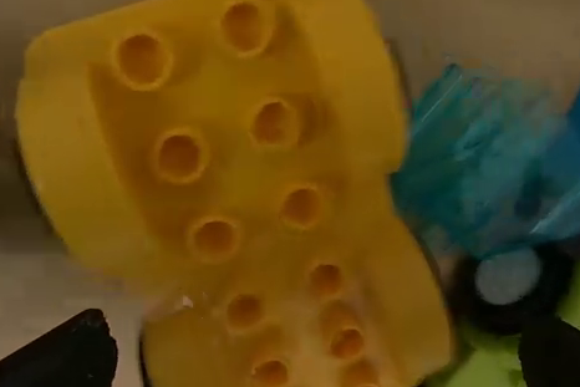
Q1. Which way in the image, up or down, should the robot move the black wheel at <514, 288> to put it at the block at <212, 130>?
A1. up

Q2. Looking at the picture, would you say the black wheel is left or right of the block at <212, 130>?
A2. right

